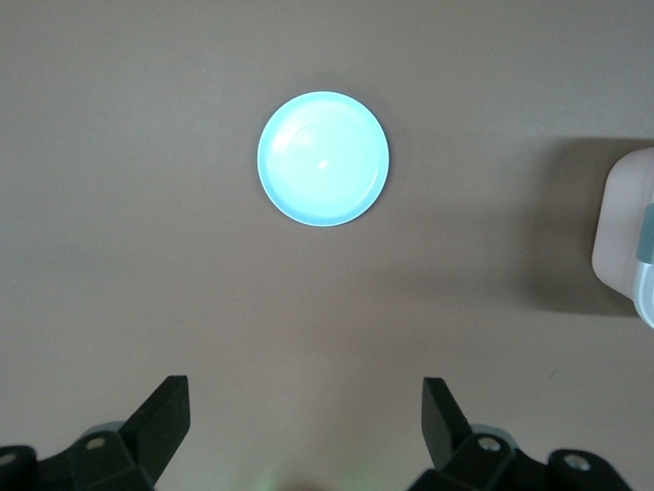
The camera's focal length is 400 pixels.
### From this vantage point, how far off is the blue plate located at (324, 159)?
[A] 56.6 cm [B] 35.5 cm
A

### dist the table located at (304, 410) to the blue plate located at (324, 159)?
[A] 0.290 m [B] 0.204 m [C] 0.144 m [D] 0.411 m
D

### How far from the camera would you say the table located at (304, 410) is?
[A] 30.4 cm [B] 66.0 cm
B

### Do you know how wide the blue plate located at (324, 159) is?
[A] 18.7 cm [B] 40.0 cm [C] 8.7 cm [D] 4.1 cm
A

